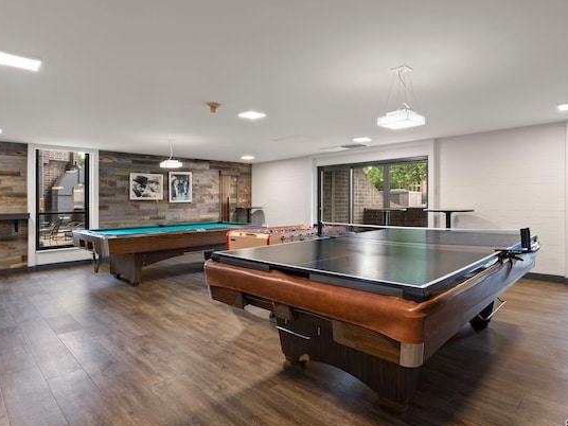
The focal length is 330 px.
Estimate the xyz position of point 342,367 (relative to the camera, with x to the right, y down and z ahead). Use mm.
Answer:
(360, 937, 2032)

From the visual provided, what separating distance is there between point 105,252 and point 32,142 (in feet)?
10.6

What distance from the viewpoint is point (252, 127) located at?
16.6 ft

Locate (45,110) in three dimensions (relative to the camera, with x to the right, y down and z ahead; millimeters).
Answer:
(-2852, -1225, 4065)

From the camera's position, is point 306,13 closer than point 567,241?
Yes

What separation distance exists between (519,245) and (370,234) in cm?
123

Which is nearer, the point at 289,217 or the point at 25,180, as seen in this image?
the point at 25,180

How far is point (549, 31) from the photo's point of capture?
84.1 inches

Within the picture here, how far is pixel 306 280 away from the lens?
4.93 feet

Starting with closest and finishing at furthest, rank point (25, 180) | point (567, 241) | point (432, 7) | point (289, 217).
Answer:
point (432, 7) < point (567, 241) < point (25, 180) < point (289, 217)

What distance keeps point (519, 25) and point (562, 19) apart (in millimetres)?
229

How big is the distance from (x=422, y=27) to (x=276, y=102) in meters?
1.95

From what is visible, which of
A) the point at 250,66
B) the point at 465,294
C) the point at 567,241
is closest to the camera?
the point at 465,294

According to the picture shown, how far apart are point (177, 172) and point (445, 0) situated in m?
7.29

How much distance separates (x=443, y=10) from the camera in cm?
190

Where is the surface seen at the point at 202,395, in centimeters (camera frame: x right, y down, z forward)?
(-50, 114, 213)

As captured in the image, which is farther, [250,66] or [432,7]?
[250,66]

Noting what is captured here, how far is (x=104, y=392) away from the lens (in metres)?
2.18

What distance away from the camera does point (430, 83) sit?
3081 mm

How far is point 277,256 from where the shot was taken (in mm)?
1936

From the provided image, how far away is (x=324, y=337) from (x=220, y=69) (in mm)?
2263

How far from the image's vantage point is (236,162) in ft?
31.0

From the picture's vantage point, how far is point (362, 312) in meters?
1.24
